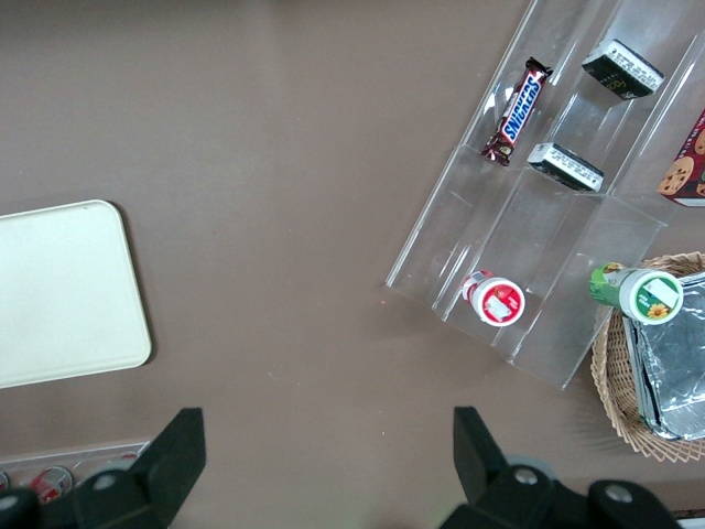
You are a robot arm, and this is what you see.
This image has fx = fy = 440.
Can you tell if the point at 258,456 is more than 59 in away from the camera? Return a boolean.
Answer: False
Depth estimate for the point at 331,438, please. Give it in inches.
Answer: 26.0 in.
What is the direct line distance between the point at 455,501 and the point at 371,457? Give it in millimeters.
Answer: 149 mm.
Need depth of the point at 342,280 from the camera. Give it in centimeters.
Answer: 62.9 cm.
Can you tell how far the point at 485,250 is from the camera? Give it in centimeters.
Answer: 61.5 cm.
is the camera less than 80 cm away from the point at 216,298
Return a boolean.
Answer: True
